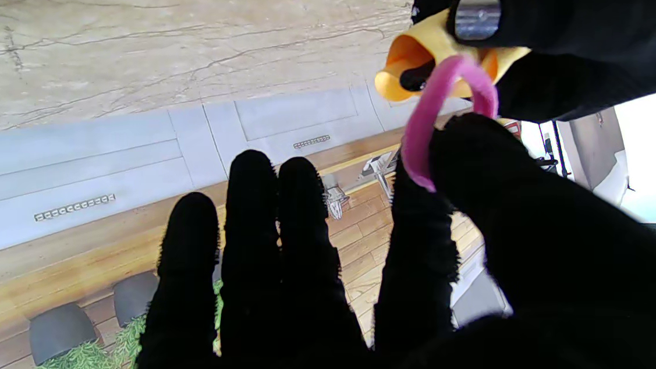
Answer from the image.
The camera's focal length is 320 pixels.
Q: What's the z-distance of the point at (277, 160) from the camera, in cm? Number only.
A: 51.8
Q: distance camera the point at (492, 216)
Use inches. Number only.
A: 2.7
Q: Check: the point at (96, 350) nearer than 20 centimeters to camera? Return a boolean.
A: False
